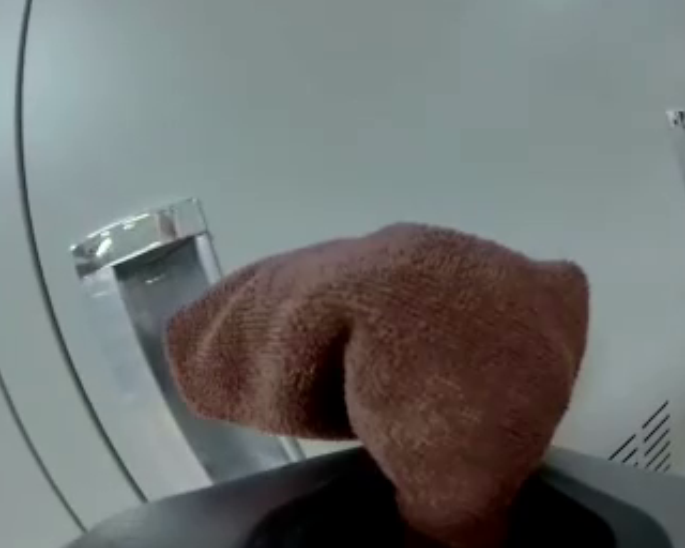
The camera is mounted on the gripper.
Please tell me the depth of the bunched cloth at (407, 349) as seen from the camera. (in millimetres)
63 millimetres
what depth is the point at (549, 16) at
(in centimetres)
11.0 centimetres
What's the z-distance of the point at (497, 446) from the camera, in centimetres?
5.8 centimetres
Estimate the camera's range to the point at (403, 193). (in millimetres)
102 millimetres
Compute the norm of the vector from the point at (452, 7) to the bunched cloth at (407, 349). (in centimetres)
13.3 centimetres
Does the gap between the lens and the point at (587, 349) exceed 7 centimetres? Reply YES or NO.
YES
